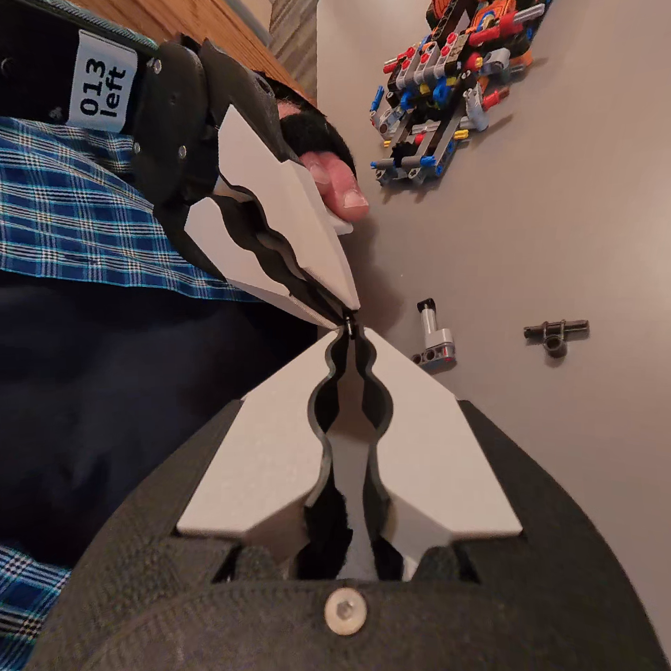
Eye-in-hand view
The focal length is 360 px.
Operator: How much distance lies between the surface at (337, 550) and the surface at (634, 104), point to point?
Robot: 260 mm
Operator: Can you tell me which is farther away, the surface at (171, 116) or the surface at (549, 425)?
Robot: the surface at (171, 116)
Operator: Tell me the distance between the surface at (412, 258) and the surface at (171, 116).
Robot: 146 mm
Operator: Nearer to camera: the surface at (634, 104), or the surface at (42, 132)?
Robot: the surface at (634, 104)
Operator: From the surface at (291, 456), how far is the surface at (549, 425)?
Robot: 115 mm
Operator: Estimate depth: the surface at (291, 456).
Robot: 76 mm
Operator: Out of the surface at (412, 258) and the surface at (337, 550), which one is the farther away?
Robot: the surface at (412, 258)
